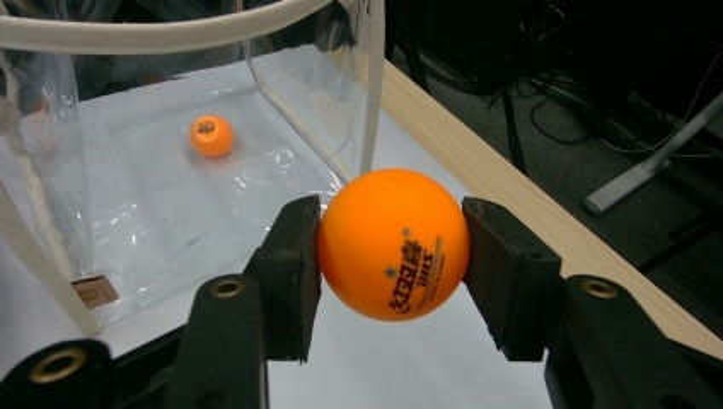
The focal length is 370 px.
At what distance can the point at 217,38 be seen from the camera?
140 millimetres

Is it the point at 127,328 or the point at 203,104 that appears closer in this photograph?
the point at 127,328

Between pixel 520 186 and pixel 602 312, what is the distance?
1.316 feet

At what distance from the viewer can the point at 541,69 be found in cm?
172.3

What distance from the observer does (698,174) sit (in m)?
1.444

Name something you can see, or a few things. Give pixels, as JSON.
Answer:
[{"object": "orange ping-pong ball", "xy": [393, 244]}]

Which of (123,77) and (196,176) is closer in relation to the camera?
(196,176)

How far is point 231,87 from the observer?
434mm

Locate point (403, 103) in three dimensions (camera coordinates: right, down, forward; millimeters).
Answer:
(57, -135, 497)

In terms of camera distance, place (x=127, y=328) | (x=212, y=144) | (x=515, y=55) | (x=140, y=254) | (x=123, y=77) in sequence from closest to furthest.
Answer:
(x=127, y=328) < (x=140, y=254) < (x=212, y=144) < (x=123, y=77) < (x=515, y=55)

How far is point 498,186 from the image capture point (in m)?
0.425

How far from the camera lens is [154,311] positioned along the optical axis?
275mm

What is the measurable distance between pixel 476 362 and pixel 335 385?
0.358 ft

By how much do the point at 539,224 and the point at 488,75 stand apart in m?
1.318

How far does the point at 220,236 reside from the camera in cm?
32.0

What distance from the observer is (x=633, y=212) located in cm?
128.8

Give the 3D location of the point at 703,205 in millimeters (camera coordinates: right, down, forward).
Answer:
(1252, 6, 1346)

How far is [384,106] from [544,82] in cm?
151.0
